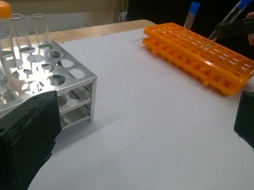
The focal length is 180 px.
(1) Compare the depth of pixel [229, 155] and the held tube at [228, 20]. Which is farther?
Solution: The held tube at [228, 20] is deeper.
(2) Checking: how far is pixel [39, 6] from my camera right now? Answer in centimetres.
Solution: About 138.2 centimetres.
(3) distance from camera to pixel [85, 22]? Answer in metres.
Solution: Looks like 2.198 metres.
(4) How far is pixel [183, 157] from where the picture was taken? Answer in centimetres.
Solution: It's roughly 22.7 centimetres from the lens.
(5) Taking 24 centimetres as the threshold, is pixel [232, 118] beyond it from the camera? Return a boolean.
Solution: True
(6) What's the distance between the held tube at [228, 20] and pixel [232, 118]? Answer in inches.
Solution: 7.1 inches or so.
